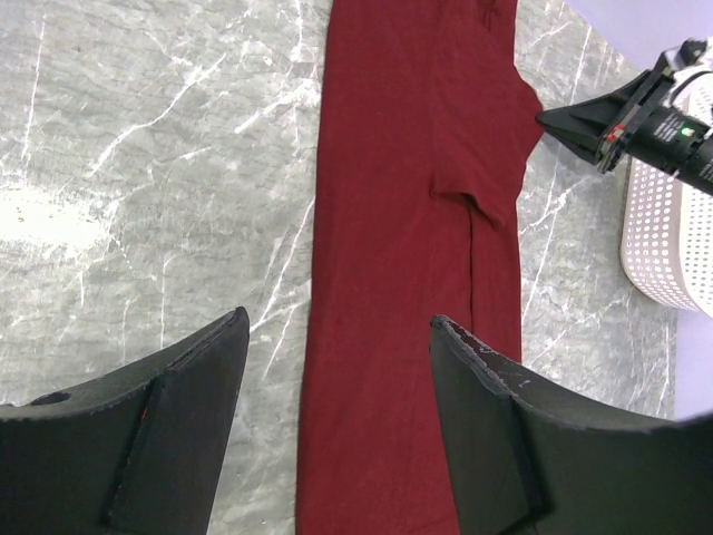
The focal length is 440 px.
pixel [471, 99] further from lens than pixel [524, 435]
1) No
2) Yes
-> 2
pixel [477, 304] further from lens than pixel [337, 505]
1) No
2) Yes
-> 2
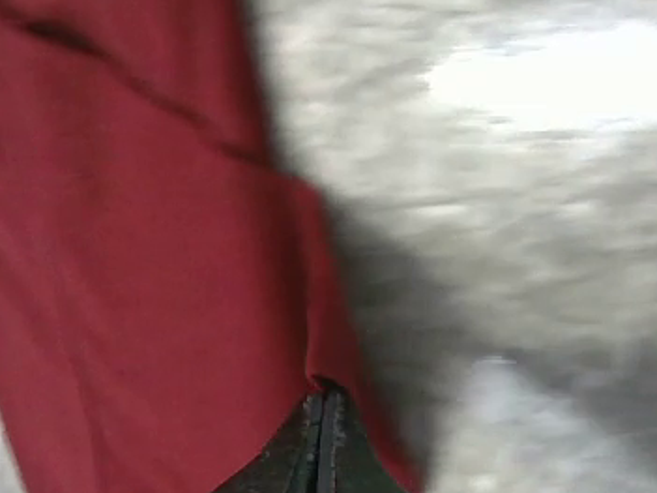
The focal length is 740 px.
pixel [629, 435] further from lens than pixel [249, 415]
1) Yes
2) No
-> 2
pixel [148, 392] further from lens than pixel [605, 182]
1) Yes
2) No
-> 1
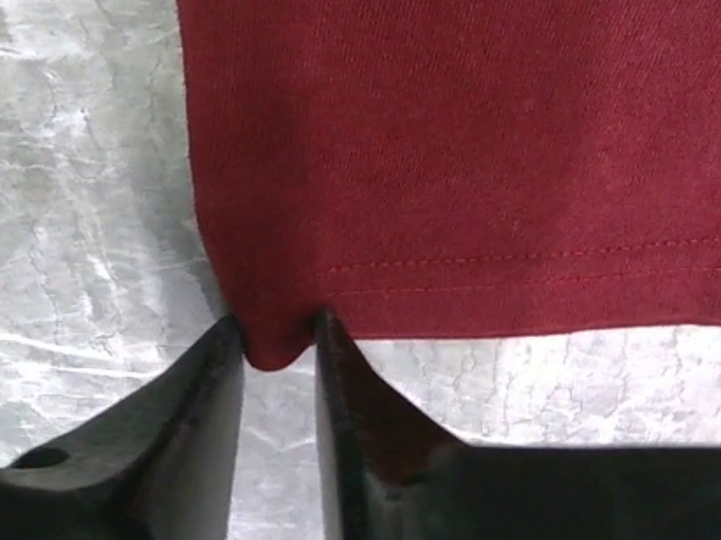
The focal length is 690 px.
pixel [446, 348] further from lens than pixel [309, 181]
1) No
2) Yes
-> 2
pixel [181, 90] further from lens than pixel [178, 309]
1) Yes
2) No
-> 2
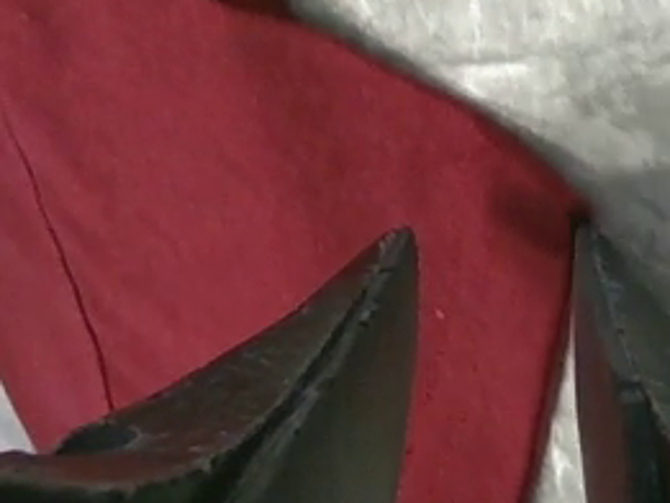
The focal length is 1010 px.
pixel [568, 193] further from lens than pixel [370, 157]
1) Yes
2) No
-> 2
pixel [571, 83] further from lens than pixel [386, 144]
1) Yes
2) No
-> 2
